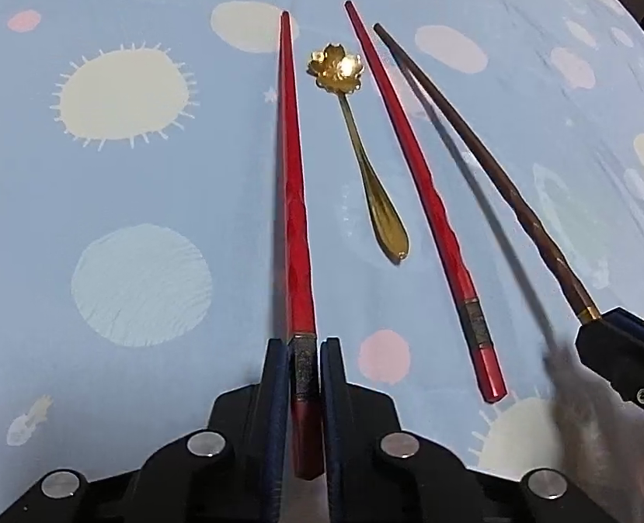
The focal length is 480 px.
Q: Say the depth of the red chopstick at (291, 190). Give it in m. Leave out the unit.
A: 0.179
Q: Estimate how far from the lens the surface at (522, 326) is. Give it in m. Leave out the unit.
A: 0.182
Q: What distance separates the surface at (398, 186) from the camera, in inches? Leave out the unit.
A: 8.0
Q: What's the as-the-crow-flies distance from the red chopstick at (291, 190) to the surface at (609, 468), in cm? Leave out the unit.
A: 17.4
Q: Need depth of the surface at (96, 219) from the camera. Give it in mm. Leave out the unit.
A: 163
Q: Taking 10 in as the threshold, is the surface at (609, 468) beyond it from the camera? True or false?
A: false
